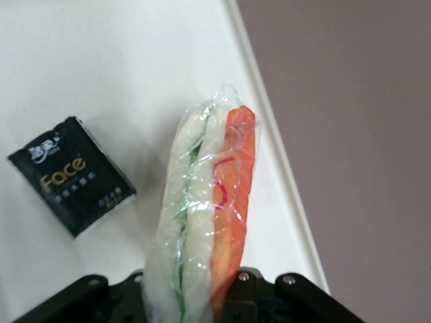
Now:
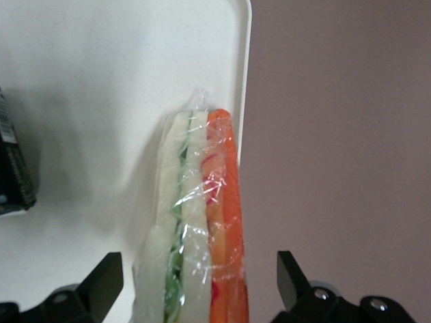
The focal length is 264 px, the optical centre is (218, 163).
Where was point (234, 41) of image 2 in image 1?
[224, 14]
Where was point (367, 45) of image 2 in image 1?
out of view
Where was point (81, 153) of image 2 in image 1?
[150, 146]
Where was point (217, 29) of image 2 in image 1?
[207, 11]
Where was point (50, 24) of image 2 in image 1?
[92, 64]
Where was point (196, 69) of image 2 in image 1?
[204, 49]
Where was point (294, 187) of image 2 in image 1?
[323, 110]
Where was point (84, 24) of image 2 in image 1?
[113, 53]
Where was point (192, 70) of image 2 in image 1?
[202, 51]
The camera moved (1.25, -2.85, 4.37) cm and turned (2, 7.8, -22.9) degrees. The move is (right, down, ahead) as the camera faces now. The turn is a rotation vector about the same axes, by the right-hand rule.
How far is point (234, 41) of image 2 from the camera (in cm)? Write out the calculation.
Same point in image 1: (224, 14)
Lens distortion: small
With the camera's turn undone = (224, 14) rotated by (-2, -7.8, 22.9) degrees = (244, 34)
Parallax in x = 244 − 234 = 10 px
Pixels from centre = 244 − 218 = 26 px
Depth = (focal length × move right − pixels from centre × move ahead) ÷ parallax = (264 × 1.25 − 26 × 4.37) ÷ 10 = (330 − 113.62) ÷ 10 = 216.38 ÷ 10 = 21.6 cm
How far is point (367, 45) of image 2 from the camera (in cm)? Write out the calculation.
Same point in image 1: out of view, so can't triangulate
Depth ≈ 27.3 cm
